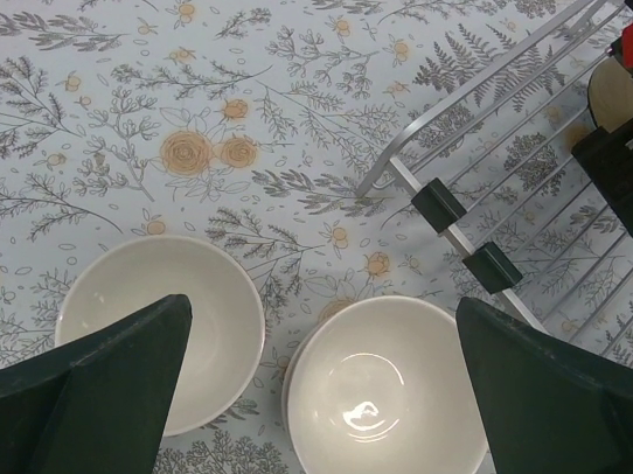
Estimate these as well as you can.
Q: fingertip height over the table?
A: The tips are 19.1 cm up.
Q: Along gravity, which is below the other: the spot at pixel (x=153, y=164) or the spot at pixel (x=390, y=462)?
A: The spot at pixel (x=153, y=164) is lower.
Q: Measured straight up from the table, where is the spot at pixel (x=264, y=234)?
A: Its height is 0.0 cm.
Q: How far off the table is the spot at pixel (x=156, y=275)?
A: It's 2.8 cm up.
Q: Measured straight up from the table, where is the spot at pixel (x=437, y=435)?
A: It's 5.9 cm up.
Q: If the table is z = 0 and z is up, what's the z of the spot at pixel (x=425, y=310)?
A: Its height is 9.1 cm.
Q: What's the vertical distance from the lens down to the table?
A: It's 33.8 cm up.
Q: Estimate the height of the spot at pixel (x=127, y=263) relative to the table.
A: Its height is 5.1 cm.
